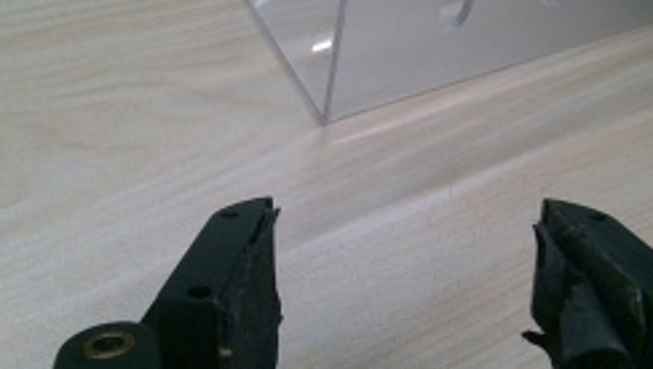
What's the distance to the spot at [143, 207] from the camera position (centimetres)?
Maybe 15.7 cm.
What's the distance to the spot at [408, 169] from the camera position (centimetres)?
Depth: 17.4 cm.
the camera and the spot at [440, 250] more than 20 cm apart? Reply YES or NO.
NO.
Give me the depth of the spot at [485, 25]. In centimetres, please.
Maybe 17.3 cm.
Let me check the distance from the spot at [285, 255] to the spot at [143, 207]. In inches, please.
About 1.6 in apart.
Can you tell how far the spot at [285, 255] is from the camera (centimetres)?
I'd say 15.4 cm.
